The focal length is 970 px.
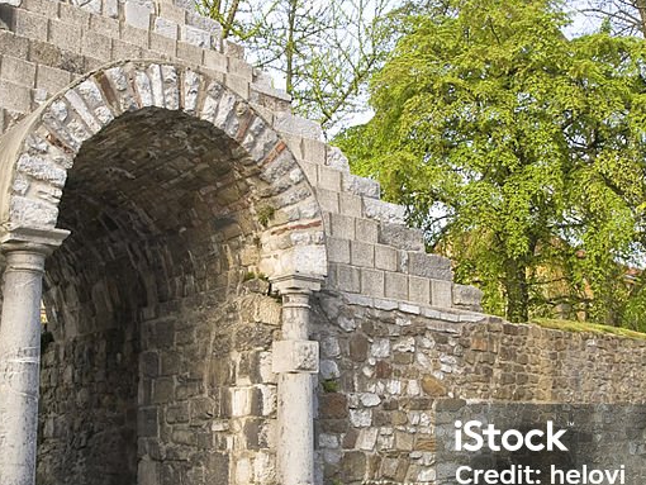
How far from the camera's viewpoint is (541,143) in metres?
14.1

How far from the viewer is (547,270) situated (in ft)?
53.5

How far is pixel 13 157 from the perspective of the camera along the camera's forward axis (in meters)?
6.08

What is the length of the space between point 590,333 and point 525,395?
65.4 inches

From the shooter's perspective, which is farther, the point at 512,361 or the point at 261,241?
the point at 512,361

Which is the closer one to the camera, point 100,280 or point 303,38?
point 100,280

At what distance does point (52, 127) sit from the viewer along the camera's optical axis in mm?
6236

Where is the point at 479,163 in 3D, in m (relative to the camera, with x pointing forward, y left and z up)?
(14.29, -2.29, 1.15)

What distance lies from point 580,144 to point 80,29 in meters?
9.33

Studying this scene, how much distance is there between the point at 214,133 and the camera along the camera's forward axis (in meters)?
7.31

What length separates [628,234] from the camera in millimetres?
13744

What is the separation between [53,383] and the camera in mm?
11639

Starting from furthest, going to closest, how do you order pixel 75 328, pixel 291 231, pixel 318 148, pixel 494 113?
pixel 494 113 → pixel 75 328 → pixel 318 148 → pixel 291 231

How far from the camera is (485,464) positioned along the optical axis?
9.53 metres

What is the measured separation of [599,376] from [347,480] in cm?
431

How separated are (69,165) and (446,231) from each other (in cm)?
967

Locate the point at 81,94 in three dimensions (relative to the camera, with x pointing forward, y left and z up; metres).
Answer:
(6.48, 1.61, 0.99)

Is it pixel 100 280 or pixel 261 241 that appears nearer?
pixel 261 241

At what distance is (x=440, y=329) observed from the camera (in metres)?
9.30

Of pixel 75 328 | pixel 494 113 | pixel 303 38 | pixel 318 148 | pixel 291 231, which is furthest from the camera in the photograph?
pixel 303 38

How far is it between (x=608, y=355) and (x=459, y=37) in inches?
238

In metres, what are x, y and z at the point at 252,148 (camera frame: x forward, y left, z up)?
(7.43, 0.54, 0.71)

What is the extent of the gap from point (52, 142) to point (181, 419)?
324 centimetres
